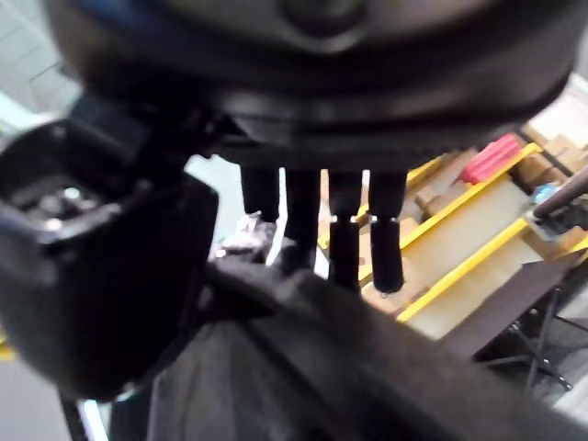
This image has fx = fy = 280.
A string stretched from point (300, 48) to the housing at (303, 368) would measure 5.9 cm.
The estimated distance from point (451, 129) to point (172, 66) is 5.3 cm.
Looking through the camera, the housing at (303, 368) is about 5.8 cm away.
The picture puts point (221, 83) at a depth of 4.9 cm.
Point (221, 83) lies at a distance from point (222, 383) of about 6.5 cm.
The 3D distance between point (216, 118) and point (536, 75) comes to 5.9 cm.
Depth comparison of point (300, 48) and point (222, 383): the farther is point (222, 383).
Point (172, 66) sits 4.7 cm from the camera.
